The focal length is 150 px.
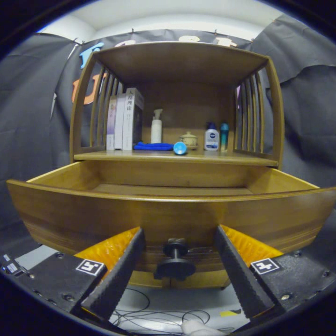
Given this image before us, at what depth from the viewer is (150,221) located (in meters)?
0.138

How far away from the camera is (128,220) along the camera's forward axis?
0.139 meters

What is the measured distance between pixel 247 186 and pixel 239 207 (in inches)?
14.61

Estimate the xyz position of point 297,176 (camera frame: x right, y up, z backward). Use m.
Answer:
(0.742, -0.051, -0.624)

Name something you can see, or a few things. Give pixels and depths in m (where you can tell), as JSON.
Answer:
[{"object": "drawer knob", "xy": [175, 261]}, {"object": "countertop", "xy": [176, 157], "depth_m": 0.332}]

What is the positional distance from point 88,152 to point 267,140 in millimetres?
1051

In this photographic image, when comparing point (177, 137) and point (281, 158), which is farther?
point (177, 137)

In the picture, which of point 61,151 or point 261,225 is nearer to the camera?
point 261,225

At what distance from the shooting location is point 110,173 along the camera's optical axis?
1.511 ft

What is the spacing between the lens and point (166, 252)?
12.8 cm

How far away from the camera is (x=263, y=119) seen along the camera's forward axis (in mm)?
379

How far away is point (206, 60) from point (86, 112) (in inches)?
36.02

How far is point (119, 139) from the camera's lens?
534 millimetres

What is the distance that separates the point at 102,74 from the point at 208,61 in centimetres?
37.8

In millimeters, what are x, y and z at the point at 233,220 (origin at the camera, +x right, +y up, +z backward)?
(67, -63, -136)

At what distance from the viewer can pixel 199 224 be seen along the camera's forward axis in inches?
5.39

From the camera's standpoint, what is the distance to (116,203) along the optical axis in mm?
136
